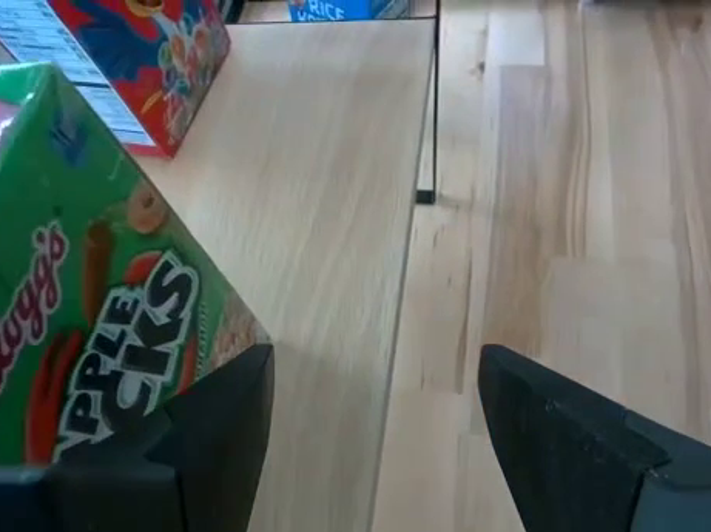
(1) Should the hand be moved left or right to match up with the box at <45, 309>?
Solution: left
